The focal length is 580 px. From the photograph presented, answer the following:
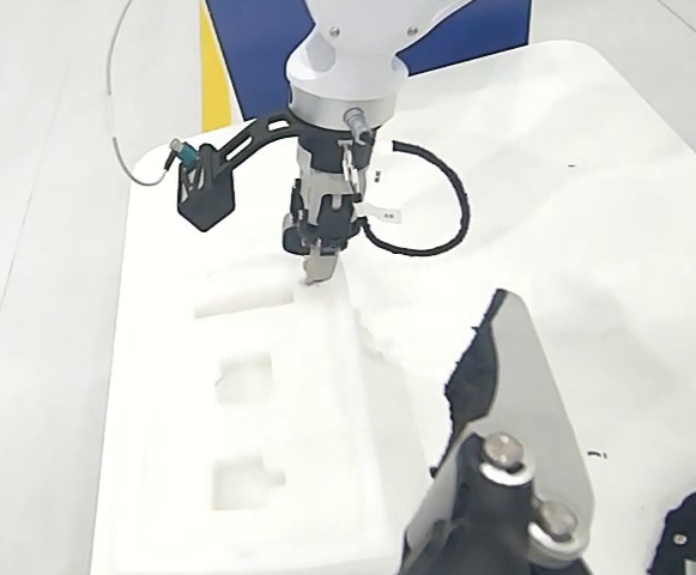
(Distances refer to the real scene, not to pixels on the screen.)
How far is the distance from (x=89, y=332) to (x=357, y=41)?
1246mm

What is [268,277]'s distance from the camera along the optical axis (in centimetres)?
56.1

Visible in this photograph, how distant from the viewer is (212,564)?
0.394 m

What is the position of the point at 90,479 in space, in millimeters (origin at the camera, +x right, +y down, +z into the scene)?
(-531, 411, 1131)

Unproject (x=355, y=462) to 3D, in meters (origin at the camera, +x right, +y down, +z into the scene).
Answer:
(0.005, 0.126, 0.433)

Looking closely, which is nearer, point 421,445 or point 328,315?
point 421,445

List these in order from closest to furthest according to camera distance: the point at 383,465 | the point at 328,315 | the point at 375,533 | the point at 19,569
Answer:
the point at 375,533, the point at 383,465, the point at 328,315, the point at 19,569

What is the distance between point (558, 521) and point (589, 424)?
419 millimetres

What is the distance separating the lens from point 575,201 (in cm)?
61.7

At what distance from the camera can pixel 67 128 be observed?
6.386 ft

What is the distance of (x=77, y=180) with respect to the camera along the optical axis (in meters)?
1.751

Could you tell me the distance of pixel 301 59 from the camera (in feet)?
1.263

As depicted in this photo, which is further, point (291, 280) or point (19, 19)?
point (19, 19)

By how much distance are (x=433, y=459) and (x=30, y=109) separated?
226.2cm

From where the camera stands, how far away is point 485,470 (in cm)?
9.0

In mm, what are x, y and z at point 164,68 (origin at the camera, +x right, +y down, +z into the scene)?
(-691, -854, 2108)

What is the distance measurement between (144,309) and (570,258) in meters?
0.401

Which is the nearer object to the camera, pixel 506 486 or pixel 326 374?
pixel 506 486

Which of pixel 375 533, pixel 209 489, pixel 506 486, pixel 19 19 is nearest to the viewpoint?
pixel 506 486

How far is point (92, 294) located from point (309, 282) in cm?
109.7

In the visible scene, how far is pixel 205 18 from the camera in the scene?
90.70 inches

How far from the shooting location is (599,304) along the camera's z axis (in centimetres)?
53.9

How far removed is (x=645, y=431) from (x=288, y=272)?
0.302m
